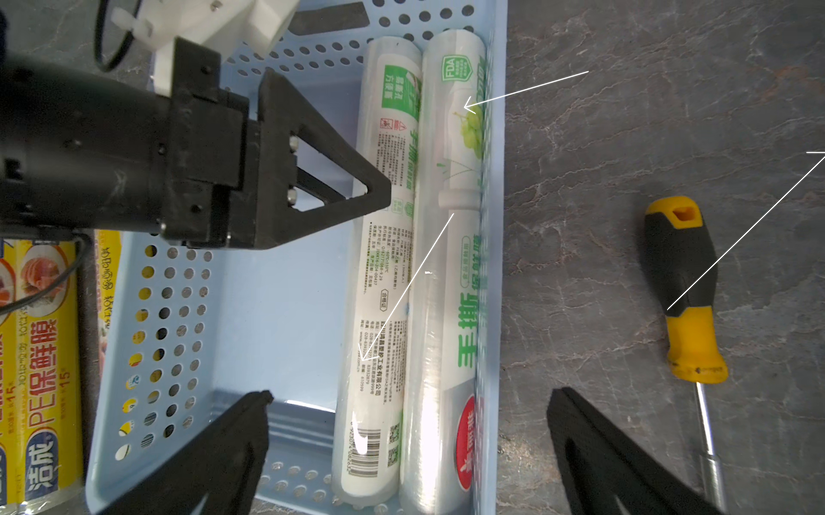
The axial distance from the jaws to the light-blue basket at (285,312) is 15 cm.
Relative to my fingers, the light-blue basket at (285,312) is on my left.
